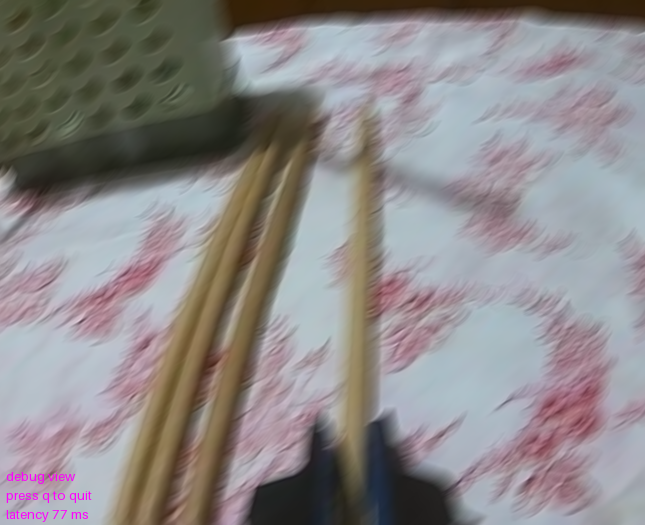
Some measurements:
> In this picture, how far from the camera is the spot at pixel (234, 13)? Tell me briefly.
Depth: 51.2in.
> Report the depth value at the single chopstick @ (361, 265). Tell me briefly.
Roughly 6.7in.
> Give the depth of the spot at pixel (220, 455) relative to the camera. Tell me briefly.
Roughly 5.2in from the viewpoint.
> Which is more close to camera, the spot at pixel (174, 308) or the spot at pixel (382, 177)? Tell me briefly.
The spot at pixel (174, 308) is in front.
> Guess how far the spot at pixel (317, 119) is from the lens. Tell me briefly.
Close to 9.4in.
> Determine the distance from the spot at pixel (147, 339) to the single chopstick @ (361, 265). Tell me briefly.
Around 2.9in.
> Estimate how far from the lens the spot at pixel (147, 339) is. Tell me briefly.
Roughly 6.5in from the viewpoint.
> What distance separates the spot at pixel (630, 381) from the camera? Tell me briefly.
Roughly 5.0in.
